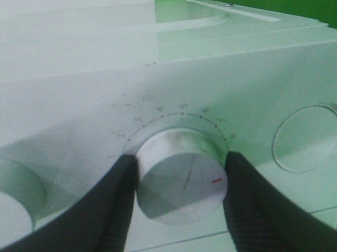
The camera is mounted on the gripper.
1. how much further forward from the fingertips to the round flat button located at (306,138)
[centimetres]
1.7
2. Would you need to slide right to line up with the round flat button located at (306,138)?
yes
